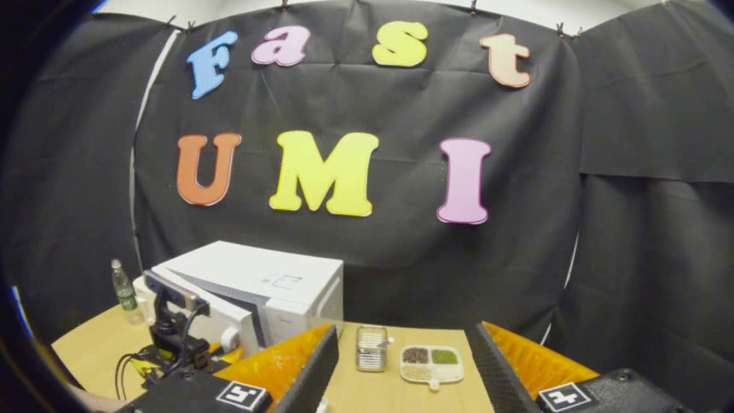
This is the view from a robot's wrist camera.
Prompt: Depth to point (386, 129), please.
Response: Somewhere near 877 mm.

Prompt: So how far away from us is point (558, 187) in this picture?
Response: Roughly 746 mm.

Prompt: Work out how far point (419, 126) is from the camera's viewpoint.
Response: Close to 851 mm.

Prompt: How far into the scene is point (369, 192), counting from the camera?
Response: Estimated at 894 mm.

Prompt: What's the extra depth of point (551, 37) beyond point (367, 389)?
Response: Close to 198 mm.

